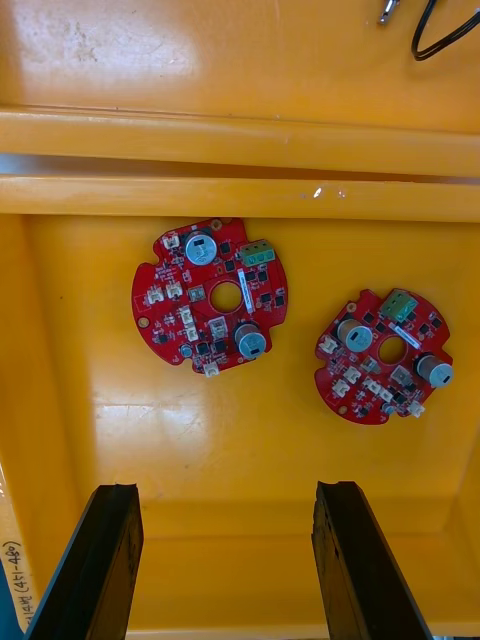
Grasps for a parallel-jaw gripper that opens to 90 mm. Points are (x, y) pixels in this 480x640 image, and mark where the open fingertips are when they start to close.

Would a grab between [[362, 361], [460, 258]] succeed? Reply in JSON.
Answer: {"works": false, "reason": "finger_hits_object"}

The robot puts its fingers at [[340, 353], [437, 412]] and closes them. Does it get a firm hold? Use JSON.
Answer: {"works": false, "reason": "finger_hits_object"}

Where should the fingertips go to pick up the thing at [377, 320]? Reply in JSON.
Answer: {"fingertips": [[290, 389], [373, 283]]}

